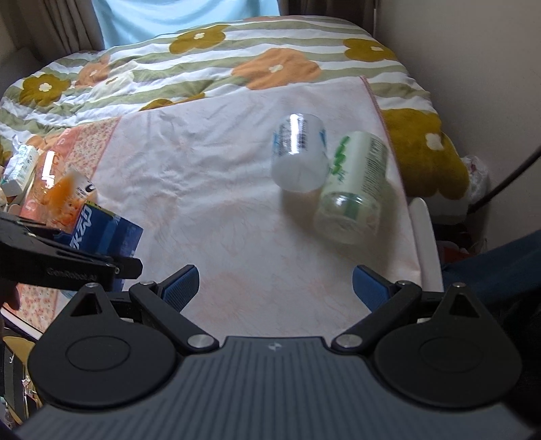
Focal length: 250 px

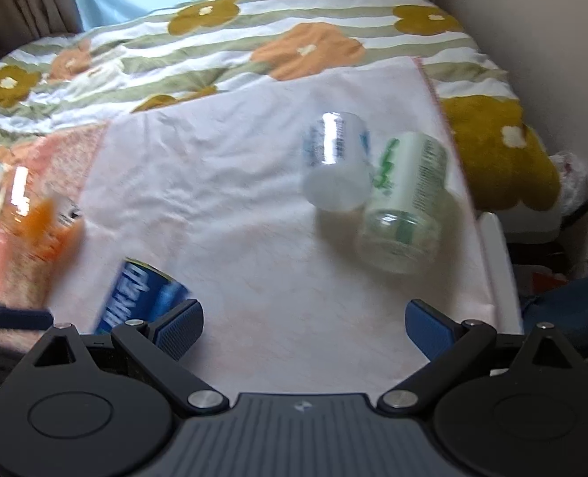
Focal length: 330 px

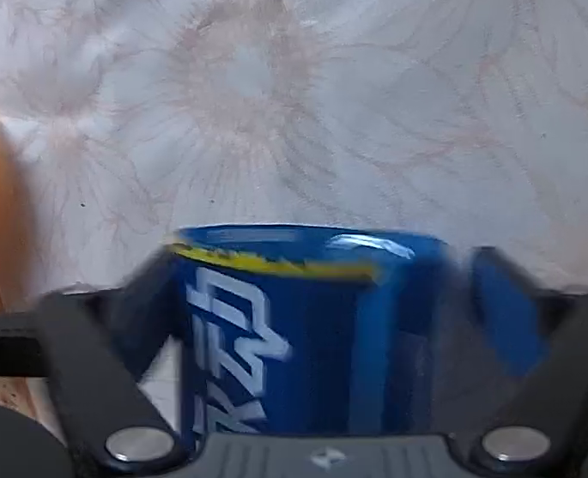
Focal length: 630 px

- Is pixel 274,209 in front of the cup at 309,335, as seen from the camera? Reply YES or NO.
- NO
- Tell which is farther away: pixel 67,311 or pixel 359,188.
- pixel 359,188
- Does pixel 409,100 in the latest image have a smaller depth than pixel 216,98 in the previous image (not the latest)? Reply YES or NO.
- YES
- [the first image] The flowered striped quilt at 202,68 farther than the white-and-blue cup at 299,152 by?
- around 53.3cm
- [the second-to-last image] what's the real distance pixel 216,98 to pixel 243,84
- around 33.4cm
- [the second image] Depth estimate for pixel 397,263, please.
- around 25.0cm
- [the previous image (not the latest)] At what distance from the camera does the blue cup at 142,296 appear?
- around 22.2cm
